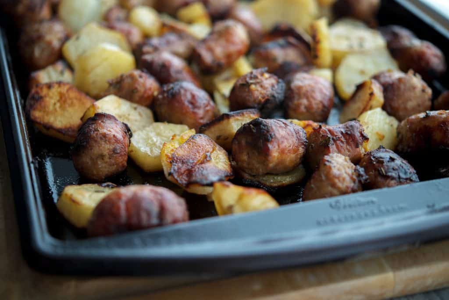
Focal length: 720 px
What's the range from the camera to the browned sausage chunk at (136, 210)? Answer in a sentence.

Its depth is about 12.9 inches.

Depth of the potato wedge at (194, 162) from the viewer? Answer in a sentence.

I'd estimate 15.1 inches.

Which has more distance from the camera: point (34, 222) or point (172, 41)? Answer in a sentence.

Point (172, 41) is further.

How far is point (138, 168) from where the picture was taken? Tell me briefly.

About 16.4 inches.

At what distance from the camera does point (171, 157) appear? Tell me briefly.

Close to 15.3 inches.

